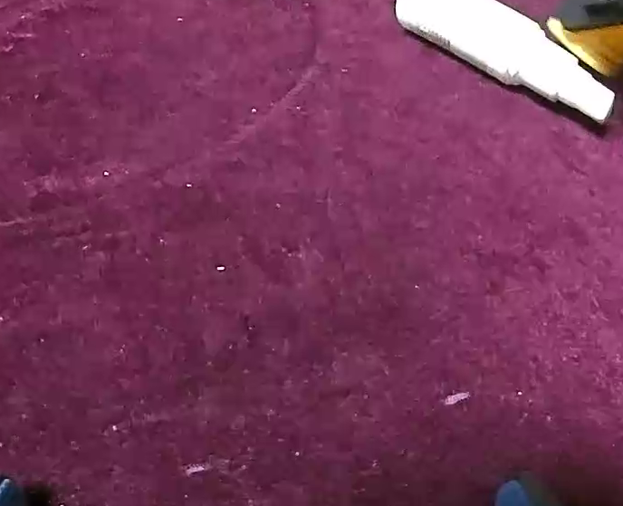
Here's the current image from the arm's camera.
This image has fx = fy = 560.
d(the spot at pixel (360, 282), the spot at pixel (323, 21)) (centimeters): 14.5
camera-nearest of the spot at pixel (597, 494) and the spot at pixel (360, 282): spot at pixel (597, 494)
greater camera distance (the spot at pixel (323, 21), the spot at pixel (137, 501)): spot at pixel (323, 21)
the spot at pixel (316, 340) to the spot at pixel (182, 64) straight line (centimeters): 13.2
the spot at pixel (316, 340) distance from viewpoint (centimeters): 13.2
camera range to the spot at pixel (182, 64) (centimeters): 20.7
the spot at pixel (330, 376) distance from viewpoint (centimeters): 12.6
